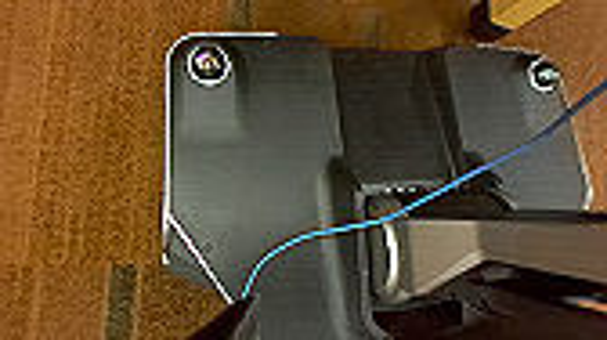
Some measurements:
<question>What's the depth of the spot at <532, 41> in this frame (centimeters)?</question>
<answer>about 94.1 cm</answer>
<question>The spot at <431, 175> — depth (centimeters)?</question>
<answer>about 49.9 cm</answer>
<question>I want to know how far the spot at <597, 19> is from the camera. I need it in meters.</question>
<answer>about 0.998 m</answer>
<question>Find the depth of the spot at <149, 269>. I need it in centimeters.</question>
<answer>about 65.7 cm</answer>
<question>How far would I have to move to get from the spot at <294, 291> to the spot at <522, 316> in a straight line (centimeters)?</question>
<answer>about 23.7 cm</answer>
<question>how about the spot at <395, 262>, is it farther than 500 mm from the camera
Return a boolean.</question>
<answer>false</answer>
